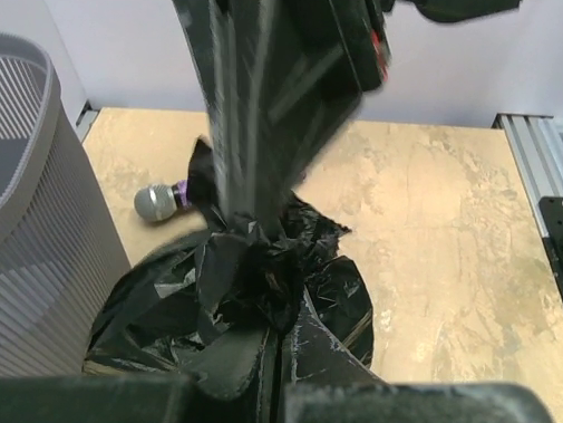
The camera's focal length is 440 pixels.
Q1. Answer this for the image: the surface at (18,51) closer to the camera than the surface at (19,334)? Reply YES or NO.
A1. NO

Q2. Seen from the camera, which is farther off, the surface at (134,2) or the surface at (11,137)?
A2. the surface at (134,2)

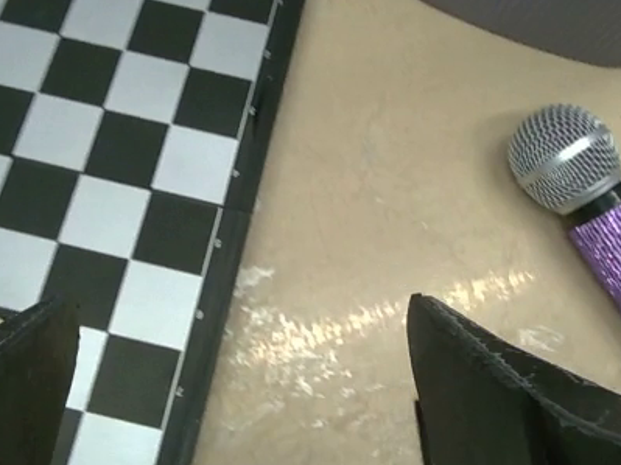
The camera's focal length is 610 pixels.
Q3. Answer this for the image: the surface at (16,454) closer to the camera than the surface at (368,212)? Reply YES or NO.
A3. YES

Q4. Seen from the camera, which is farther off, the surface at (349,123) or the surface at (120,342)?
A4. the surface at (349,123)

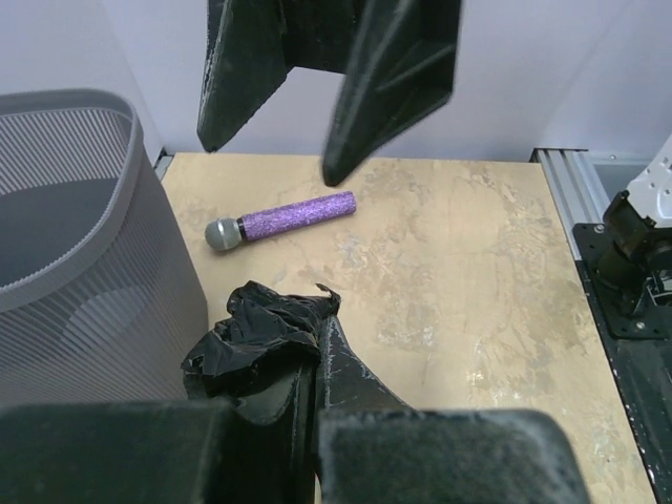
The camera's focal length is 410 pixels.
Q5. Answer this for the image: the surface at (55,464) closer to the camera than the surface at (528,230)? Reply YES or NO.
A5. YES

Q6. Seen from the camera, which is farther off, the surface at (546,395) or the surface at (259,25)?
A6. the surface at (546,395)

